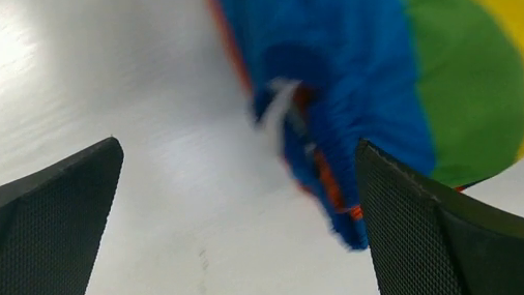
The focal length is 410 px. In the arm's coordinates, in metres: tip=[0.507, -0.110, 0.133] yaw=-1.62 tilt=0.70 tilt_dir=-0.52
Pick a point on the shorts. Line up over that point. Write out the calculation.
Shorts: pixel (417, 55)
Spot straight below the gripper: (176, 79)
Offset right in the picture ≈ 0.128 m
Offset up in the picture ≈ 0.019 m
Picture right, in the arm's axes = (cos(yaw), sin(yaw)) = (cos(-1.62), sin(-1.62)) = (-0.049, -0.999)
Picture up, in the arm's axes = (-sin(yaw), cos(yaw)) = (0.999, -0.049)
Move = offset right · picture right + offset up · picture up = 0.128 · (-0.049, -0.999) + 0.019 · (0.999, -0.049) = (0.013, -0.129) m
Goal = tip + move = (0.507, -0.110) + (0.013, -0.129) = (0.520, -0.239) m
Length of the move = √(0.013² + (-0.129)²) = 0.130 m
Already lined up (within 0.02 m)? 0.130 ≥ 0.02, so no
